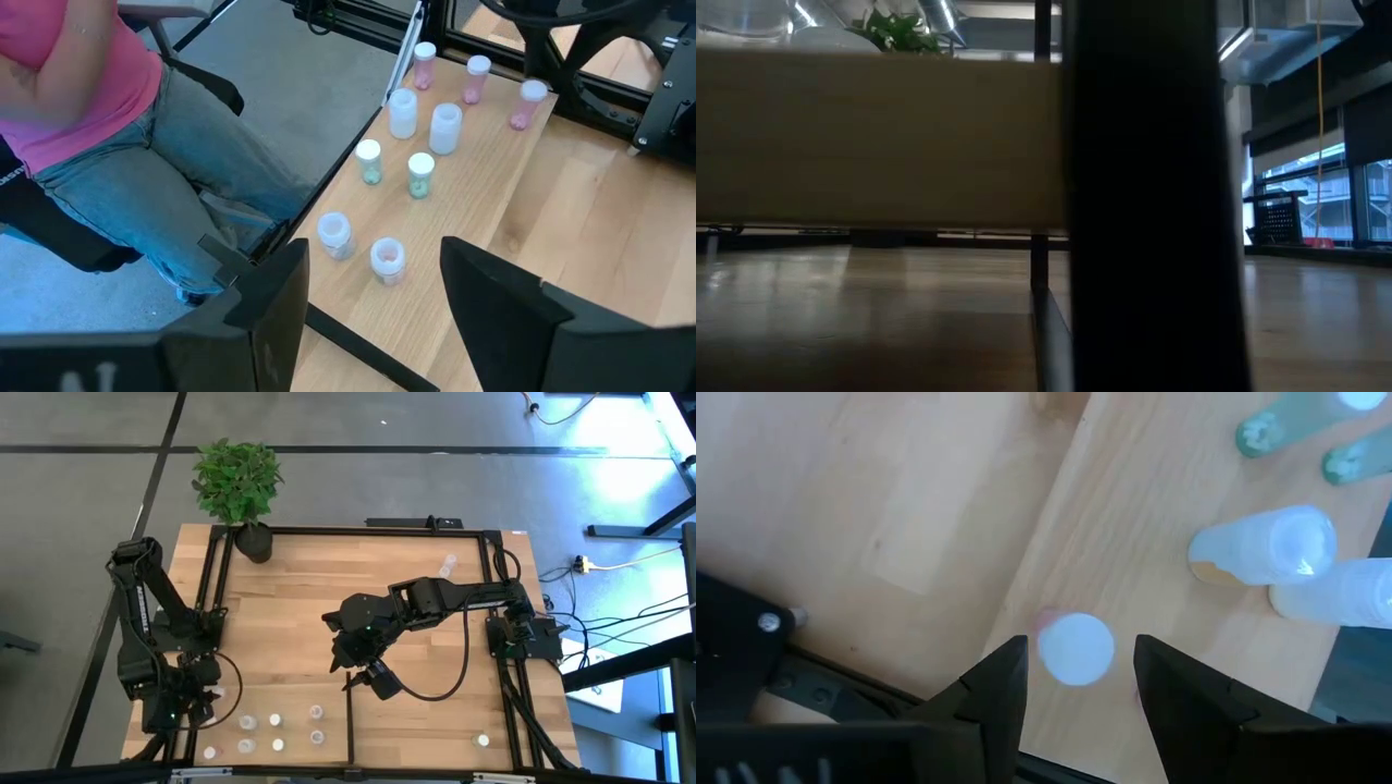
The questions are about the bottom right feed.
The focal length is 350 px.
Please tell me the depth of the white-topped pinkish bottle near (1075, 650) as seen from the camera.
Answer: About 126 mm.
